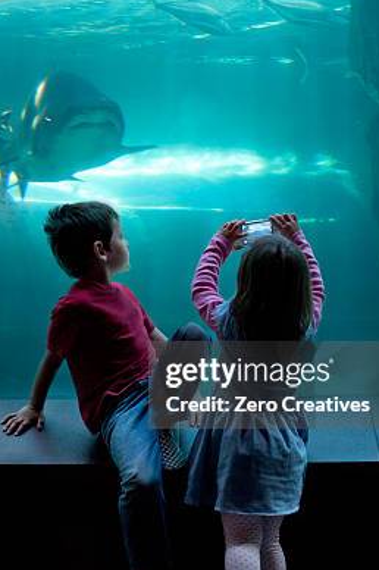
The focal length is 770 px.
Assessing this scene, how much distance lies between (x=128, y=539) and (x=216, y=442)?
0.88ft

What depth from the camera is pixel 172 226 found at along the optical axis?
41.8 feet

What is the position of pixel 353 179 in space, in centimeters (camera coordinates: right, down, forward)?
(247, -158, 1145)

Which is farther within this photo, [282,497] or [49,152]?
[49,152]

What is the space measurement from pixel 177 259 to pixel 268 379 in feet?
39.5

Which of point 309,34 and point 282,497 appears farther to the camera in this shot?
point 309,34

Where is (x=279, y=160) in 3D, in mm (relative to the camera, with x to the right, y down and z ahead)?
(1358, -1865, 11424)

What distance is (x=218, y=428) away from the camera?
171 centimetres

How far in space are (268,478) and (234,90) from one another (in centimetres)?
1168

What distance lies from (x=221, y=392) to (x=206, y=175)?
29.3ft

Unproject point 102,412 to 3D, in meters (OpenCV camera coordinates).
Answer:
(-0.21, 0.30, 1.86)

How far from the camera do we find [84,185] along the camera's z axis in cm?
873

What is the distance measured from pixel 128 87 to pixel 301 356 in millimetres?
10548

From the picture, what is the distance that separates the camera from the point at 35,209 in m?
10.3

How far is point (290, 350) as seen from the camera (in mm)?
1724

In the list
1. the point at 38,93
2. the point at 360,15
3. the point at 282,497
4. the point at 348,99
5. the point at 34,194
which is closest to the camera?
the point at 282,497

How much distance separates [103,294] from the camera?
193 cm

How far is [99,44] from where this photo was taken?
36.4 feet

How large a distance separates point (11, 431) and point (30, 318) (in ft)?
34.7

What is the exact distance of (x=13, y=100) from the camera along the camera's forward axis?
10.4 metres

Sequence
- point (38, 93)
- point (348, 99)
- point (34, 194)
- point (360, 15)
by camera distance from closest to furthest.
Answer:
point (38, 93) → point (360, 15) → point (34, 194) → point (348, 99)

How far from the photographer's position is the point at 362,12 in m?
6.93

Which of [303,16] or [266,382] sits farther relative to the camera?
[303,16]
